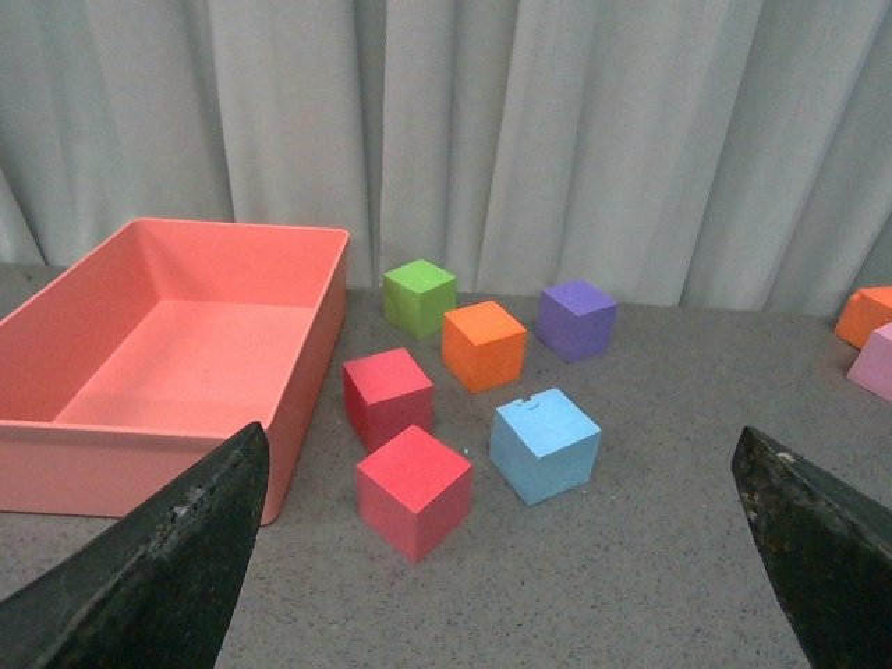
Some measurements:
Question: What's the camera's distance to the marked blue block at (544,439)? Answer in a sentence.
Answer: From the lens, the marked blue block at (544,439) is about 41.9 centimetres away.

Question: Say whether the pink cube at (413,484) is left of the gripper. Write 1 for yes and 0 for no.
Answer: 1

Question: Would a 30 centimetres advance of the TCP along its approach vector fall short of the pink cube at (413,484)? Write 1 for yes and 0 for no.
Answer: 0

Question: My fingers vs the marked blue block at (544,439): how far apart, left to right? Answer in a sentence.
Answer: The lateral move that lines the hand up with the marked blue block at (544,439) is 6.6 centimetres right.

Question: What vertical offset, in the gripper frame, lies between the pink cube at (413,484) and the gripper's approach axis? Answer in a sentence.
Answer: In the gripper's own frame, the pink cube at (413,484)'s up/down displacement from the approach line is 20.2 centimetres down.

